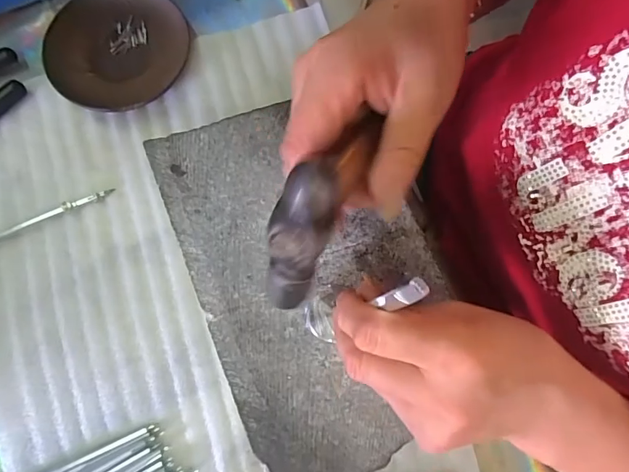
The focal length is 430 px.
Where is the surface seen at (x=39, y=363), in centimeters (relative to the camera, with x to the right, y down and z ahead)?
(-19.9, 9.2, 30.7)

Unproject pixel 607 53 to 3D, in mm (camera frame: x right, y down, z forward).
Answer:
(129, -80, 194)

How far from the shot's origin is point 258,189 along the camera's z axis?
28.8 centimetres

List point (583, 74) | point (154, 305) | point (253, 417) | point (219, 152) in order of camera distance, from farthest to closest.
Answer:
point (154, 305), point (219, 152), point (253, 417), point (583, 74)

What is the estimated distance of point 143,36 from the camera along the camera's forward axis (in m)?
0.365

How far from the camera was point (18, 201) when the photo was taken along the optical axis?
336mm

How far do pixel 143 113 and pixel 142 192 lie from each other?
0.216 ft

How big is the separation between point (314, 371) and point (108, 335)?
16.0 centimetres

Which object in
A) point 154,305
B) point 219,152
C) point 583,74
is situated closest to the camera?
point 583,74

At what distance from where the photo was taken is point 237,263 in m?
0.277

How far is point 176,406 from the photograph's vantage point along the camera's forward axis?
31.0cm

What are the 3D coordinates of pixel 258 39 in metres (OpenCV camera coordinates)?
(-0.049, -0.168, 0.369)

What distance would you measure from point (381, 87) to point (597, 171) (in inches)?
4.64

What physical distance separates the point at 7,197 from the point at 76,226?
0.061 meters

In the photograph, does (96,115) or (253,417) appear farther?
(96,115)

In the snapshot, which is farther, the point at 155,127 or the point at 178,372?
the point at 155,127

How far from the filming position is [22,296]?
0.316 m

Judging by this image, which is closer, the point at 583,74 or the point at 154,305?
the point at 583,74

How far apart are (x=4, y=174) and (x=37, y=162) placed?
2.6 centimetres

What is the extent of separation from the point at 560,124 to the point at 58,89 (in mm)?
359

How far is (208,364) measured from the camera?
316mm

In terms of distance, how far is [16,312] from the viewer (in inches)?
12.30

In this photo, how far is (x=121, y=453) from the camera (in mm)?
299
